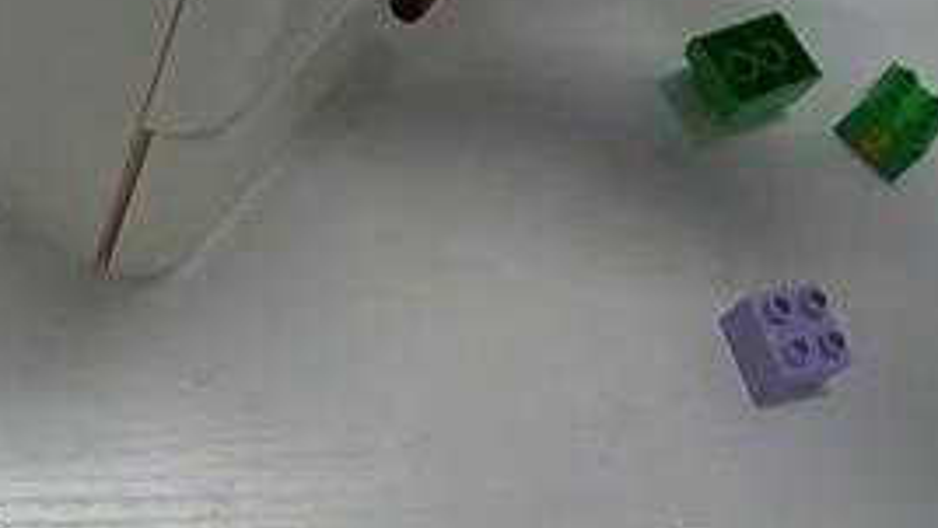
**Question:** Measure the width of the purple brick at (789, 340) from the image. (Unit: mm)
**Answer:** approximately 36 mm

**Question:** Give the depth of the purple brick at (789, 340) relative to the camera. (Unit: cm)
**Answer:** approximately 46.2 cm

